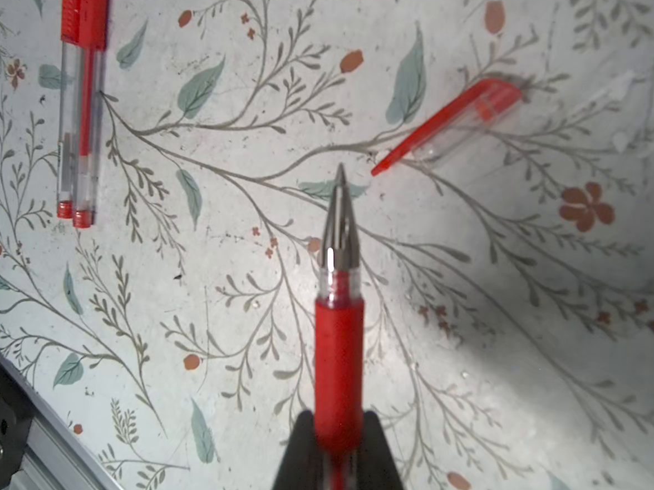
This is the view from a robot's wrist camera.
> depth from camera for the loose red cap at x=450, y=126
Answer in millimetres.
121 mm
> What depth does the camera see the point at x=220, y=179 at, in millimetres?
166 mm
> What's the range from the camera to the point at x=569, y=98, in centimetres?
10.8 cm
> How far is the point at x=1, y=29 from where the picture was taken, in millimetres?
219 mm
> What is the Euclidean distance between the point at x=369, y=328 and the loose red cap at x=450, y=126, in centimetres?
7.5 cm
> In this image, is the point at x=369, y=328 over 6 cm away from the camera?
yep
